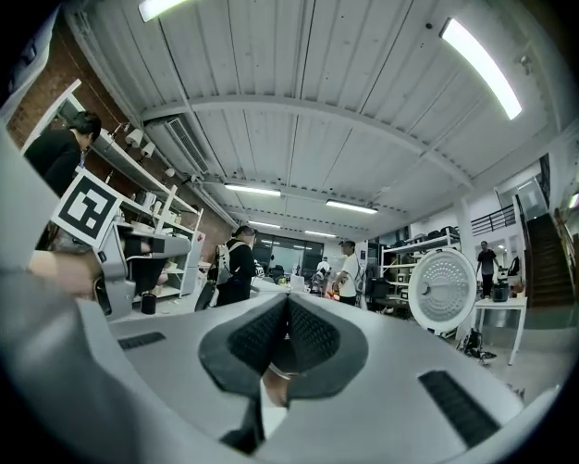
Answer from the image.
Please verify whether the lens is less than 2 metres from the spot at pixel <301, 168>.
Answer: No.
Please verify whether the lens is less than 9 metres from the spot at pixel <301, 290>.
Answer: Yes.
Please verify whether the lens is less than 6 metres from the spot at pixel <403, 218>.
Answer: Yes.
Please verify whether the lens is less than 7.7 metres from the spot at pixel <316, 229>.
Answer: Yes.
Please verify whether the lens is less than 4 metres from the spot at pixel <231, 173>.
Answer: Yes.
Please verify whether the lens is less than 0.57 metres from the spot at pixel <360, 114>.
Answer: No.
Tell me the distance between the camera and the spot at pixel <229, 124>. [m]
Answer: About 1.63 metres.
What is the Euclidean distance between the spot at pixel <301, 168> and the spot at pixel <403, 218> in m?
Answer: About 3.02 metres.
